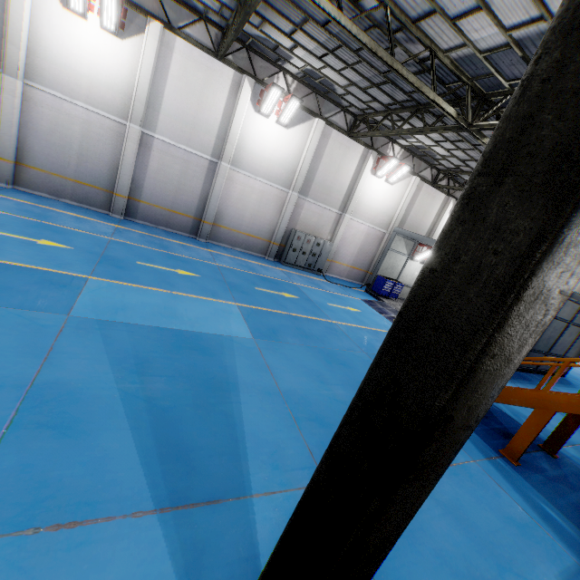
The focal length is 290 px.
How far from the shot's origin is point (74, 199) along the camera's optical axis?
1287 centimetres

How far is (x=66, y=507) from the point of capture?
116 inches

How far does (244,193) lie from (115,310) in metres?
10.7

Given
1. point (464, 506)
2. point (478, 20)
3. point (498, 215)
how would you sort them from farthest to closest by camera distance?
point (478, 20) → point (464, 506) → point (498, 215)

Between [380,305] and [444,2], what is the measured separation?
1243cm

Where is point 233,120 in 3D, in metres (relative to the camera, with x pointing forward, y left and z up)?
(13.72, 2.68, 8.04)

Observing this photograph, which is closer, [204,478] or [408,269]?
[204,478]

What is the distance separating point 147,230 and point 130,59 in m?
6.79

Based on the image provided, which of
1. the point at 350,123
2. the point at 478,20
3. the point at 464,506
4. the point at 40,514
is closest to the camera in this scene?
the point at 40,514

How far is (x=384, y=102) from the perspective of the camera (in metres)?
13.3

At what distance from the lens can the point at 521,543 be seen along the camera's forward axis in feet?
15.3

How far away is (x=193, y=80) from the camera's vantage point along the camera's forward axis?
41.8 feet

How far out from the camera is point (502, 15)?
265 inches

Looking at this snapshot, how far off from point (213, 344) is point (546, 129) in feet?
21.3

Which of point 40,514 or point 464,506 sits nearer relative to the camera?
point 40,514

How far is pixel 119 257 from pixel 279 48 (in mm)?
10855

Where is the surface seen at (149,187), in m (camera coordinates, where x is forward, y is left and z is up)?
(13.74, 6.68, 4.87)

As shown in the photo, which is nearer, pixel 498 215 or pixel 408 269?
pixel 498 215

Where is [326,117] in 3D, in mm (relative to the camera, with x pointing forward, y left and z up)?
(15562, -1970, 9265)

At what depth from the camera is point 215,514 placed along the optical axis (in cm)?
339

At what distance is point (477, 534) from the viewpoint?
14.8 feet

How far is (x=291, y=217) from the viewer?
672 inches

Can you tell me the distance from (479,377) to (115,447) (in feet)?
13.8
